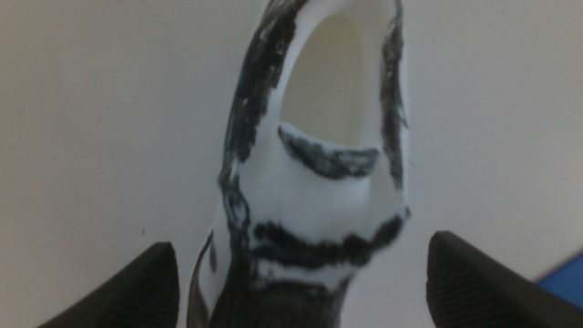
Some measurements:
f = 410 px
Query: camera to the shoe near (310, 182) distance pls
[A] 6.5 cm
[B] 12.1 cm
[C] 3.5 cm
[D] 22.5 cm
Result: [B] 12.1 cm
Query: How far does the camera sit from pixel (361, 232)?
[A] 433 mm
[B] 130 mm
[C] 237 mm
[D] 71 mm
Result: [B] 130 mm
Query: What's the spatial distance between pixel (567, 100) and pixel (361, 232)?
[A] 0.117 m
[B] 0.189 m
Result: [A] 0.117 m
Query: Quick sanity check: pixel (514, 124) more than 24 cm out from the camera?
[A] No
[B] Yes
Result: [A] No
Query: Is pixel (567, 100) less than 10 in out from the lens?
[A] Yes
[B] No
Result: [A] Yes
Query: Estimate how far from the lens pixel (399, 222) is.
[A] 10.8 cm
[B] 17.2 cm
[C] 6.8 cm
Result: [B] 17.2 cm
